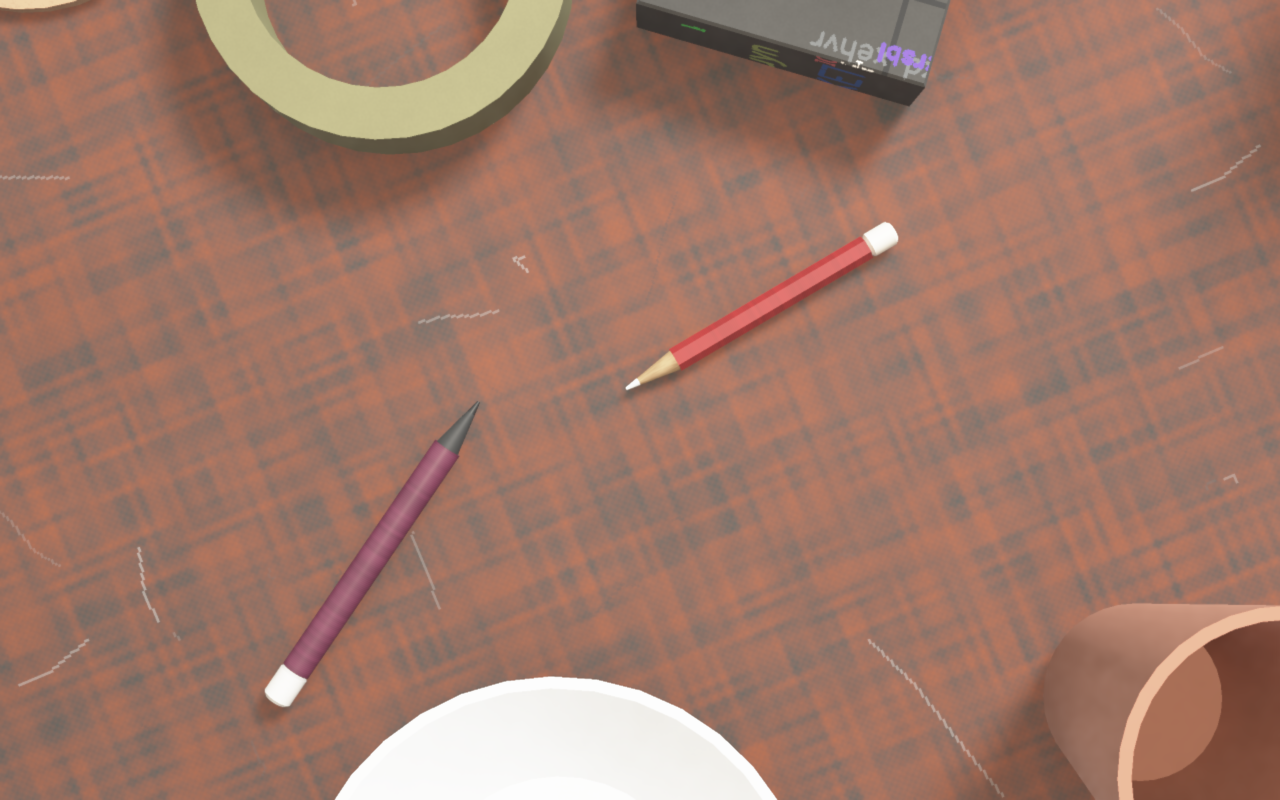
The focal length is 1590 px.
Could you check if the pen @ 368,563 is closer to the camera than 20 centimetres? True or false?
False
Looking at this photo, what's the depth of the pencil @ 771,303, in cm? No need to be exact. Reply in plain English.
The camera sees the pencil @ 771,303 at a depth of 45 centimetres.
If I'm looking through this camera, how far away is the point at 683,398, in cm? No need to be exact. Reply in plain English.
The point at 683,398 lies at roughly 46 centimetres from the camera.
